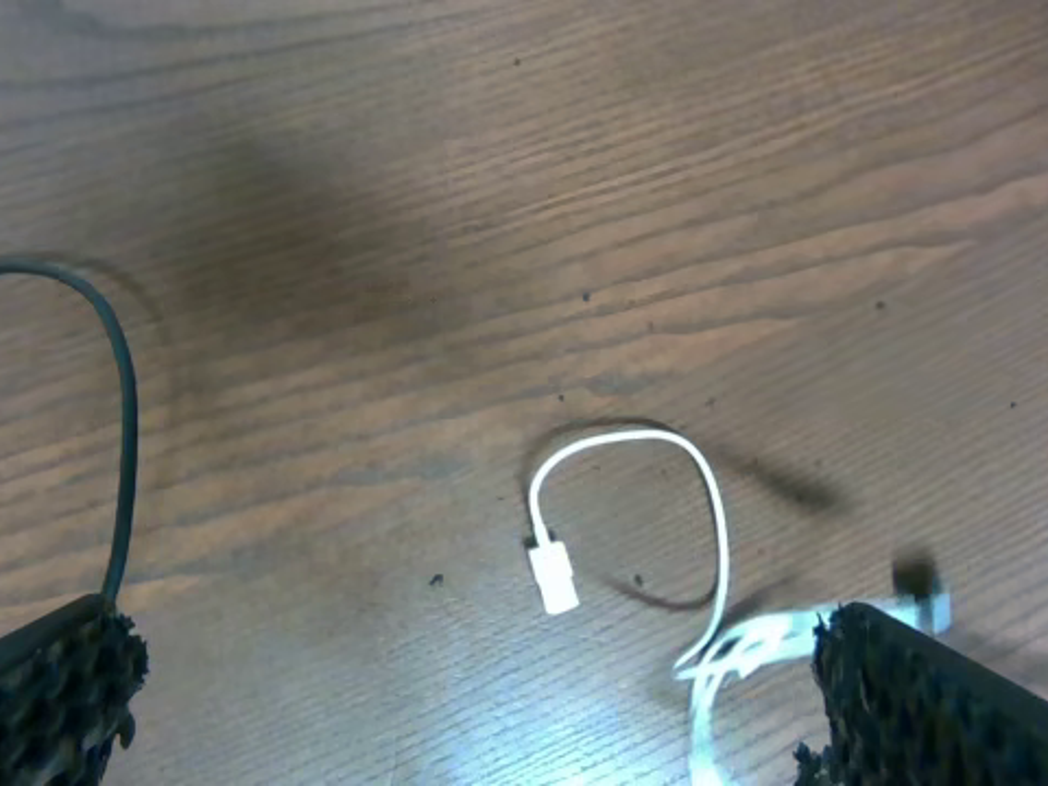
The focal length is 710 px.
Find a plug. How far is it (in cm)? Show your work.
Position in the image: (549, 555)
Opposite edges: (545, 544), (564, 612)
Apparent span = sqrt((564 - 545)^2 + (612 - 544)^2) = 71 px
Physical span: about 2.7 cm
Depth = focal length * physical span / apparent span = 710 * 2.7 / 71 = 27.0 cm
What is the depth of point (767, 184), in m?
0.329
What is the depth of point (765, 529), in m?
0.296
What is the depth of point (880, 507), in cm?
30.5
